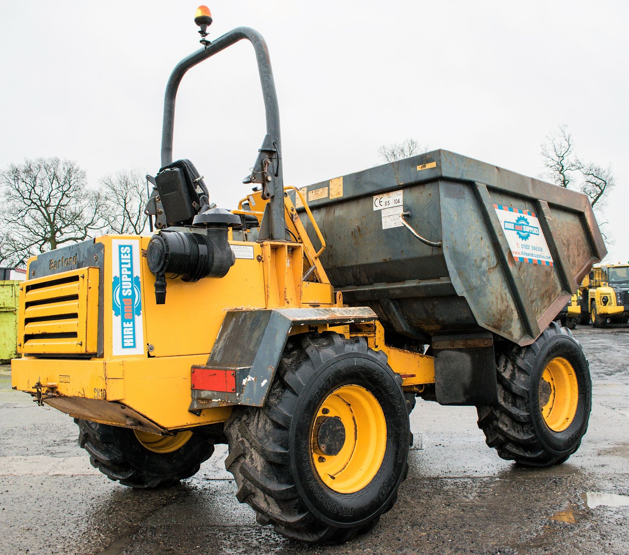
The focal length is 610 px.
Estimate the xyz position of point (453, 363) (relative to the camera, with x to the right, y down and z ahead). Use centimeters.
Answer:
(113, 70, 496)

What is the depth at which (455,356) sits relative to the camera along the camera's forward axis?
4.95 meters

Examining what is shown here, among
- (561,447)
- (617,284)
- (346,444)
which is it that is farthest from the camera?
(617,284)

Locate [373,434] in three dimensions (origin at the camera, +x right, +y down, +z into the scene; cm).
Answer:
(38, 102, 398)

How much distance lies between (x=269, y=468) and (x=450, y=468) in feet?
8.00

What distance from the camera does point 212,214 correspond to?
339 cm

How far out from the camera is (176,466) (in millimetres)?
4757

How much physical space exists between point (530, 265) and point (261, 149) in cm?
260

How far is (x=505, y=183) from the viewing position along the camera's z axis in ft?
16.4

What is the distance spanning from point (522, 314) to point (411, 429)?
2.53 meters

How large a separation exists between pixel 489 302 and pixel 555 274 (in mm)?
1200

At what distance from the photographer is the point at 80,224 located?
30279 millimetres

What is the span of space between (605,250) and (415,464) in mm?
2958

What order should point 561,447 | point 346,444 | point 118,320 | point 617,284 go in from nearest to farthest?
point 118,320 < point 346,444 < point 561,447 < point 617,284

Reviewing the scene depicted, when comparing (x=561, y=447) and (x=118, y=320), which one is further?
(x=561, y=447)

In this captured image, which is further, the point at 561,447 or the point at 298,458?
the point at 561,447

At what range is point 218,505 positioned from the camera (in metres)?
4.45

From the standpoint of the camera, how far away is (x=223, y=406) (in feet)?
11.5

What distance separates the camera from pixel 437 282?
4465mm

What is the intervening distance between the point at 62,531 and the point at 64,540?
0.52 feet

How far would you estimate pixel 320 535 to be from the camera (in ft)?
11.3

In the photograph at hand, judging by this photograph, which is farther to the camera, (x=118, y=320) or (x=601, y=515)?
(x=601, y=515)

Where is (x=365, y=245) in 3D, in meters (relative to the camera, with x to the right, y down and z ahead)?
(0.40, -0.25, 4.86)
